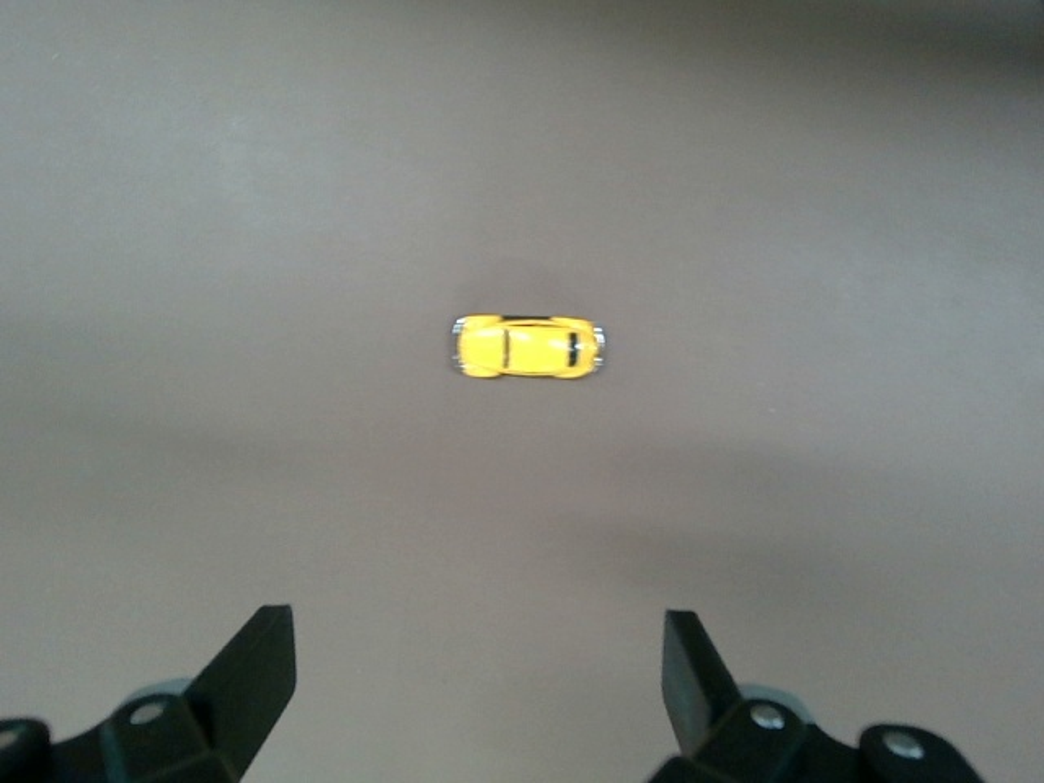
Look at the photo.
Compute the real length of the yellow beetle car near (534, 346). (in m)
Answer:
About 0.114 meters.
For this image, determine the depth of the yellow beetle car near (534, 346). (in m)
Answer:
About 0.465 meters.
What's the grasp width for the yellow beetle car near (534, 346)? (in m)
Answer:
About 0.044 meters.
